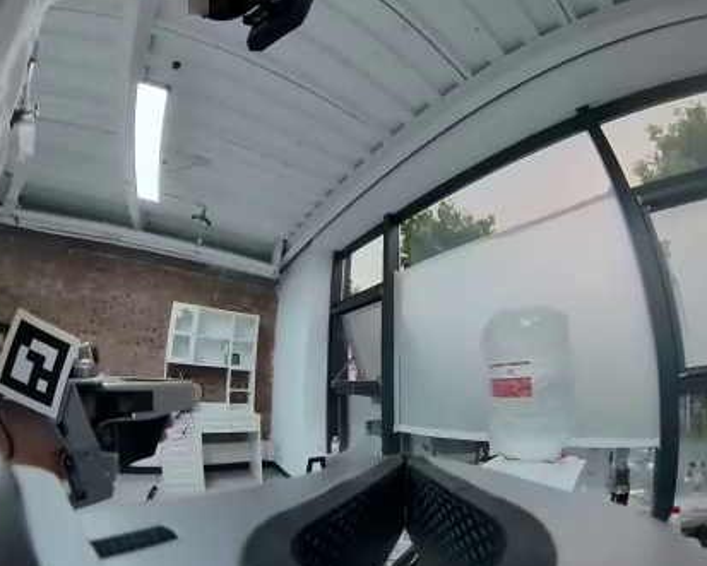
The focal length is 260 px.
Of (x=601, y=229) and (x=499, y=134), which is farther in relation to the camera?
(x=499, y=134)

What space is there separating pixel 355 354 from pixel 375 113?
2.003 m

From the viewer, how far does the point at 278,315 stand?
3.476m

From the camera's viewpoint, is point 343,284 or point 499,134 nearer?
point 499,134

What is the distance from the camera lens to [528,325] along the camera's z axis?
0.581 m

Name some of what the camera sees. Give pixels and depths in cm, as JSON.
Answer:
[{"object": "bottle", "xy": [529, 383], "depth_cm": 52.7}]

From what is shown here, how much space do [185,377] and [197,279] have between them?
46.36 inches

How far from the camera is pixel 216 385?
9.237 feet

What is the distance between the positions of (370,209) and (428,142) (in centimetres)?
80.0

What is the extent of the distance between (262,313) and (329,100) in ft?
8.605

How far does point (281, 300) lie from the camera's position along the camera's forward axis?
137.55 inches

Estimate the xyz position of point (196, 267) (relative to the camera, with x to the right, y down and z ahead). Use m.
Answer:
(-1.989, -0.244, 3.186)

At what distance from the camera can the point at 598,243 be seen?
0.883m

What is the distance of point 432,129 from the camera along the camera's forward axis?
1.551 metres

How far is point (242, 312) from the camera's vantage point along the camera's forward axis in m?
3.317

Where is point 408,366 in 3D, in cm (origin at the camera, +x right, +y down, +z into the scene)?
(38.4, 60.2, 175.4)

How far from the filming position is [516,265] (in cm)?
124.1

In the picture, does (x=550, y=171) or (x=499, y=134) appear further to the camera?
(x=499, y=134)
